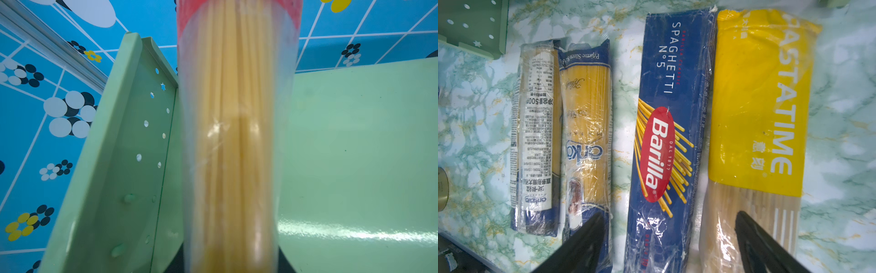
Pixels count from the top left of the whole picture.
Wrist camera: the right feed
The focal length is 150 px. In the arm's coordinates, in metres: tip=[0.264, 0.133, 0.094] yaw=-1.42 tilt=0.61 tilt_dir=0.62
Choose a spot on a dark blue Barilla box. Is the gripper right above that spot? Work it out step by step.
Dark blue Barilla box: pixel (670, 132)
Going straight down, the gripper lands at: (683, 194)
Gap right in the picture ≈ -0.011 m
Gap up in the picture ≈ 0.054 m
Picture right, in the arm's axes = (cos(yaw), sin(yaw)) = (cos(-1.42), sin(-1.42)) = (0.150, -0.989)
Picture up, in the arm's axes = (-sin(yaw), cos(yaw)) = (0.989, 0.150)
Move = gap right × picture right + gap up × picture up = -0.011 × (0.150, -0.989) + 0.054 × (0.989, 0.150) = (0.052, 0.019) m
Goal = tip + move = (0.264, 0.133) + (0.052, 0.019) = (0.316, 0.152) m
Distance to move = √(0.052² + 0.019²) = 0.055 m
Lined up (within 0.02 m)? 0.055 ≥ 0.02, so no
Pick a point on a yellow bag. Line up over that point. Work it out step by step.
Yellow bag: pixel (760, 106)
Going straight down, the gripper lands at: (683, 194)
Gap right in the picture ≈ 0.066 m
Gap up in the picture ≈ 0.073 m
Picture right, in the arm's axes = (cos(yaw), sin(yaw)) = (cos(-1.42), sin(-1.42)) = (0.150, -0.989)
Picture up, in the arm's axes = (-sin(yaw), cos(yaw)) = (0.989, 0.150)
Move = gap right × picture right + gap up × picture up = 0.066 × (0.150, -0.989) + 0.073 × (0.989, 0.150) = (0.082, -0.054) m
Goal = tip + move = (0.264, 0.133) + (0.082, -0.054) = (0.346, 0.079) m
Distance to move = √(0.082² + (-0.054)²) = 0.098 m
Lined up before the move (within 0.02 m)? 0.098 ≥ 0.02, so no
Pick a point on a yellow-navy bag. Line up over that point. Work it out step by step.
Yellow-navy bag: pixel (587, 132)
Going straight down, the gripper lands at: (683, 194)
Gap right in the picture ≈ -0.120 m
Gap up in the picture ≈ 0.058 m
Picture right, in the arm's axes = (cos(yaw), sin(yaw)) = (cos(-1.42), sin(-1.42)) = (0.150, -0.989)
Picture up, in the arm's axes = (-sin(yaw), cos(yaw)) = (0.989, 0.150)
Move = gap right × picture right + gap up × picture up = -0.120 × (0.150, -0.989) + 0.058 × (0.989, 0.150) = (0.039, 0.127) m
Goal = tip + move = (0.264, 0.133) + (0.039, 0.127) = (0.303, 0.260) m
Distance to move = √(0.039² + 0.127²) = 0.133 m
Lined up before the move (within 0.02 m)? 0.133 ≥ 0.02, so no
